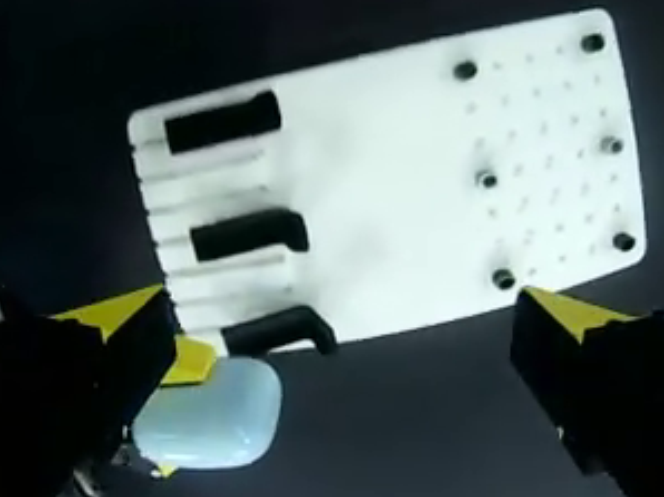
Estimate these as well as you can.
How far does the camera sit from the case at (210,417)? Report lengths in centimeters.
I'd say 14.1 cm.
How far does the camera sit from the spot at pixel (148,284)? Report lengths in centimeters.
I'd say 29.2 cm.
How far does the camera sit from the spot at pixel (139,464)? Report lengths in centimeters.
I'd say 17.2 cm.
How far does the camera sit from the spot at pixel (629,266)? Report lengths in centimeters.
I'd say 26.2 cm.
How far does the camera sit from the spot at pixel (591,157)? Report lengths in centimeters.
I'd say 24.1 cm.
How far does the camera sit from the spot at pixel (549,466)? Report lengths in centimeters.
I'd say 31.1 cm.
